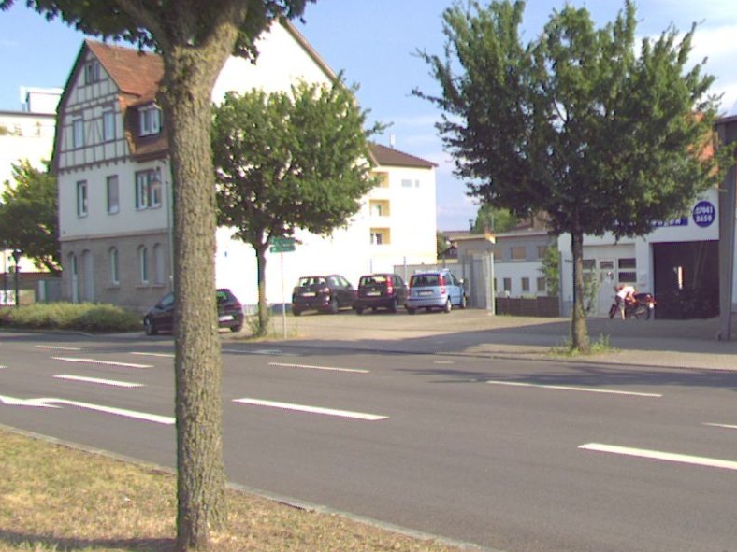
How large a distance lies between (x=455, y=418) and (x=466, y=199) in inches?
445

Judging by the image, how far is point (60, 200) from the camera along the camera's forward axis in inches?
2214

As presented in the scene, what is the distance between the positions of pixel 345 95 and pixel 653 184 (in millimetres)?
12336

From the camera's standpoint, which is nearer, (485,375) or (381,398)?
(381,398)

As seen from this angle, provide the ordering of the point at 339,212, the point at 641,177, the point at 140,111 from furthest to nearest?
the point at 140,111, the point at 339,212, the point at 641,177

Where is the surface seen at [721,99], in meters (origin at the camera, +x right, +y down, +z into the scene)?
(7.40, -3.63, 18.68)

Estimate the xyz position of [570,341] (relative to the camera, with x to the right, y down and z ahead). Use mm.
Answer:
(4945, 1549, 22315)

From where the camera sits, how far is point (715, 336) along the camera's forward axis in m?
21.5

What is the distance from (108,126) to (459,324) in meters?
19.5

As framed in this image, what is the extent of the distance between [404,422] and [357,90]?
1866cm

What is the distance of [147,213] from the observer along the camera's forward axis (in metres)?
39.9

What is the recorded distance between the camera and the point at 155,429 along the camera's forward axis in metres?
10.6

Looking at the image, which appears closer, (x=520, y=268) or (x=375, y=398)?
(x=375, y=398)

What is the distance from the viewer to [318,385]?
596 inches

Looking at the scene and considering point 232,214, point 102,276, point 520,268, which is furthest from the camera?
point 520,268

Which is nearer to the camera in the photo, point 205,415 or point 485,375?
point 205,415

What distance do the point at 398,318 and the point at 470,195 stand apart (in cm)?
1605

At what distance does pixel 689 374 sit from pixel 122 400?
339 inches

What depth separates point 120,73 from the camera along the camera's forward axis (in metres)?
42.5

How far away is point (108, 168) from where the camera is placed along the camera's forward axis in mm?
42455

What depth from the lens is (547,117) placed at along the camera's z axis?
19.1m

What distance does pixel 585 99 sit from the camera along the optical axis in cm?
1762

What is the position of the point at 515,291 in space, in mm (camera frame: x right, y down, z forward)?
(10474, 1071, 65540)
